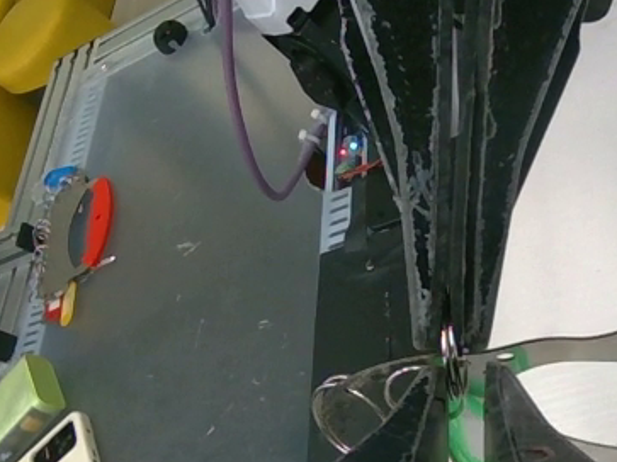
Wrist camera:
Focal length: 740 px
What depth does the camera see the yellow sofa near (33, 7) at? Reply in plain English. That's 252.4 cm.
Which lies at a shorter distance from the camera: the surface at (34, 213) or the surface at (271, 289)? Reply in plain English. I'd say the surface at (271, 289).
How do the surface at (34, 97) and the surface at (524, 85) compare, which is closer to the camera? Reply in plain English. The surface at (524, 85), by the look of it.
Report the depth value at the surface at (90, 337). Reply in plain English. It's about 73.3 cm away.
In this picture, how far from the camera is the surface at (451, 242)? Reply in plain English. Depth: 13.1 cm.
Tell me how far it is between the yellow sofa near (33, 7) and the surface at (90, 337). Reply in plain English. They're about 204.4 cm apart.
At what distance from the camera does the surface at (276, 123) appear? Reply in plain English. Approximately 71.4 cm.
